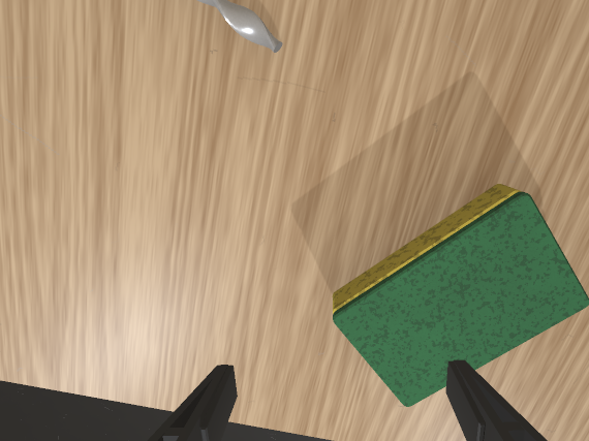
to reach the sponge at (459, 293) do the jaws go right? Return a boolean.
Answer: True
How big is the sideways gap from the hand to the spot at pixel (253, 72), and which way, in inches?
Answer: 1.6 inches left
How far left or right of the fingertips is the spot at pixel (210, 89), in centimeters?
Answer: 6.3 centimeters left
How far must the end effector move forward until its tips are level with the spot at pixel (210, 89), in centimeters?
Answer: Around 10.5 centimeters
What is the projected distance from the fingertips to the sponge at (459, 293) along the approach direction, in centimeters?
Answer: Around 8.0 centimeters
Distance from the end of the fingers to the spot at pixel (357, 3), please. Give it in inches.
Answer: Around 6.4 inches
